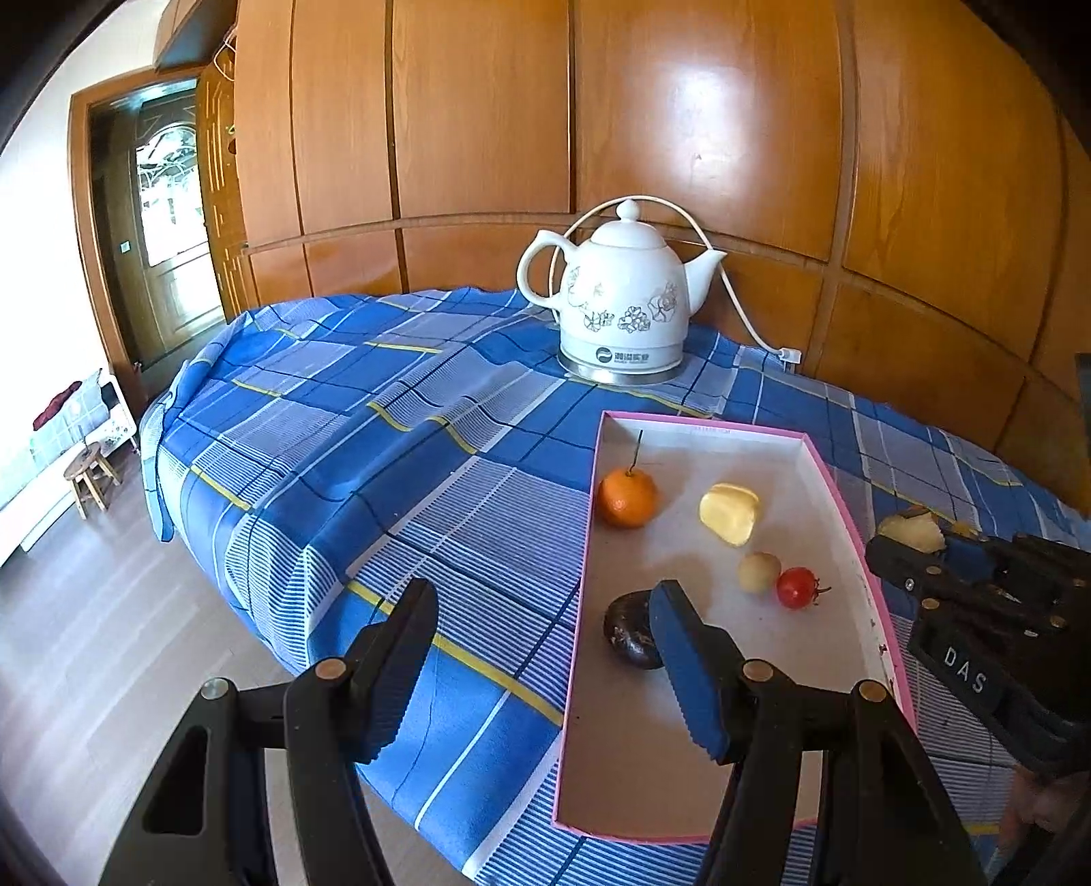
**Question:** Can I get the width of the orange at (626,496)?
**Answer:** 4.1 cm

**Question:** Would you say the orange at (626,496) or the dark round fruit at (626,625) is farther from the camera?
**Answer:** the orange

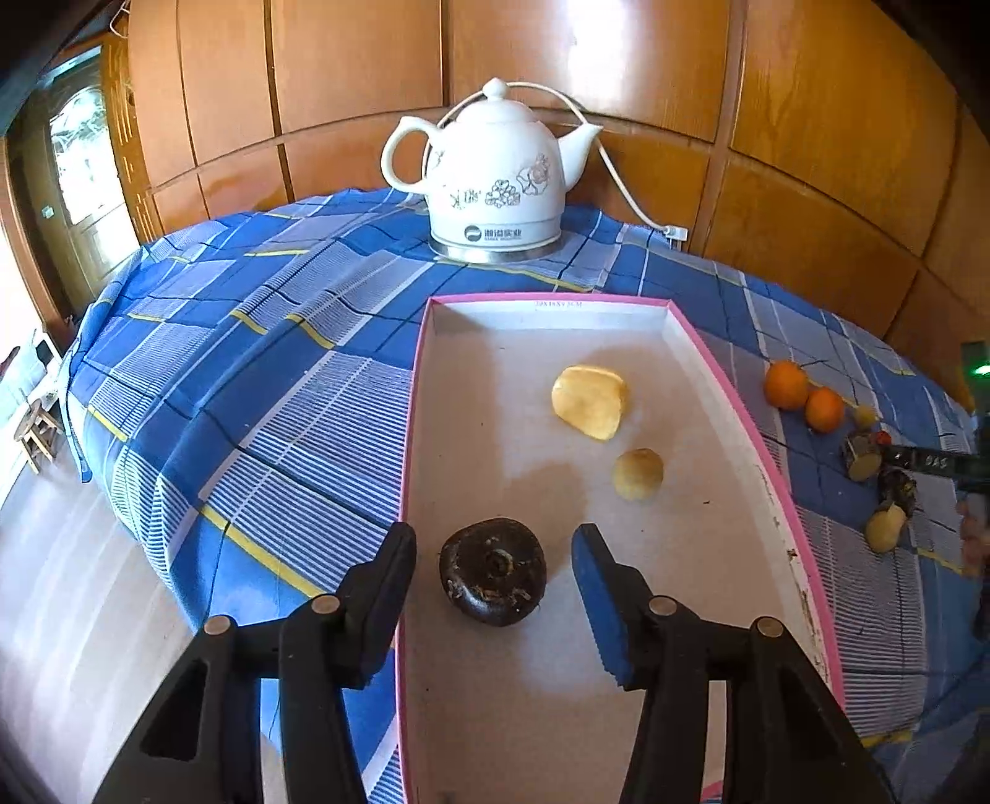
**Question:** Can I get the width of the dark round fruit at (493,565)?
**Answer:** 4.1 cm

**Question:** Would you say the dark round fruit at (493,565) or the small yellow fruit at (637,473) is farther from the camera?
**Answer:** the small yellow fruit

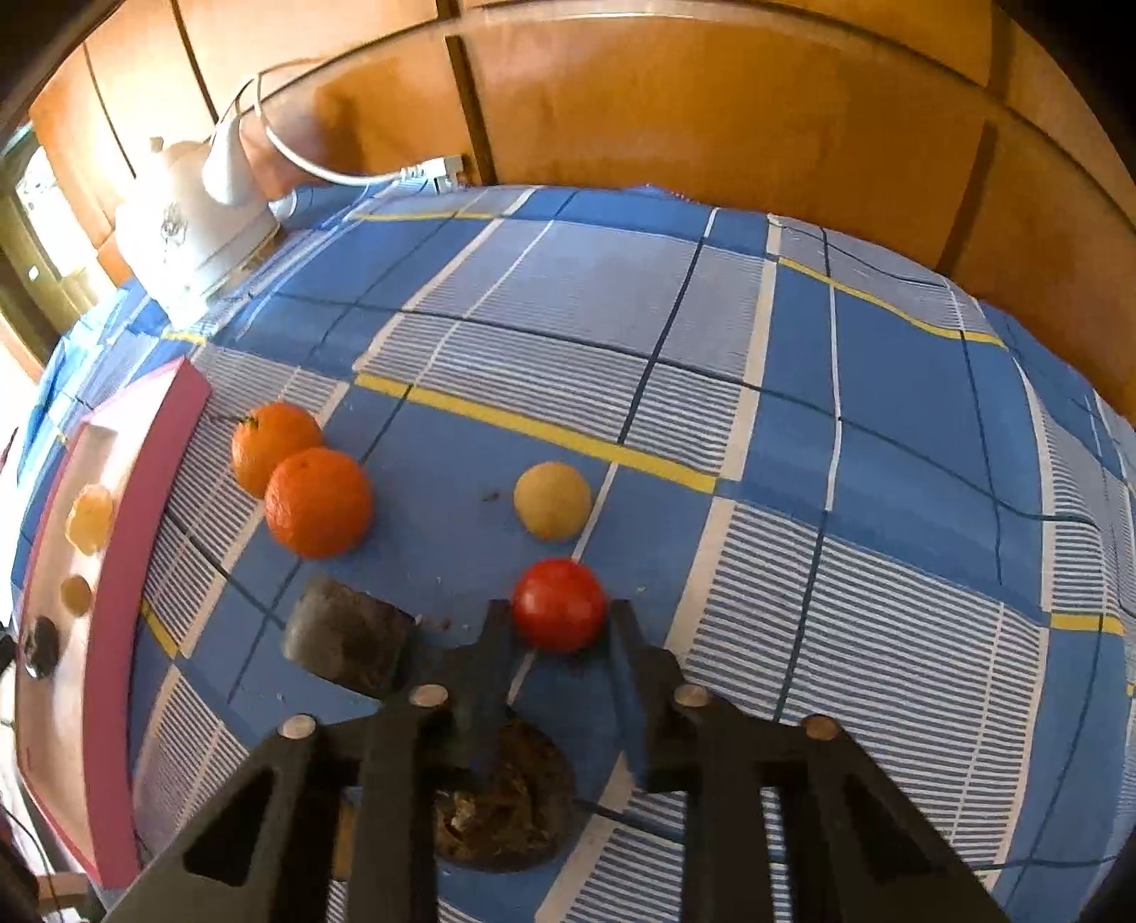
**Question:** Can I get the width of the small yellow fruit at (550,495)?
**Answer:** 2.3 cm

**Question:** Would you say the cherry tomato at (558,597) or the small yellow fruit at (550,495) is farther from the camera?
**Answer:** the small yellow fruit

